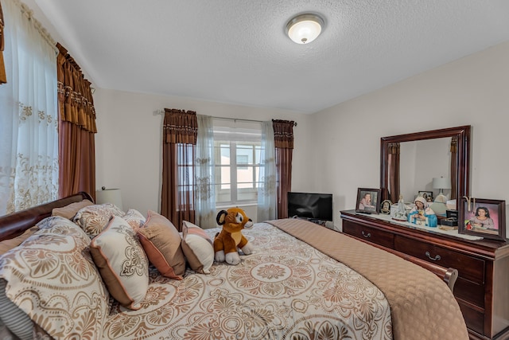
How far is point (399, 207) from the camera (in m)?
2.352
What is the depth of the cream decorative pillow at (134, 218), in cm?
152.7
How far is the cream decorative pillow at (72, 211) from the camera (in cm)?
123.1
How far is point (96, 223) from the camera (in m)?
1.206
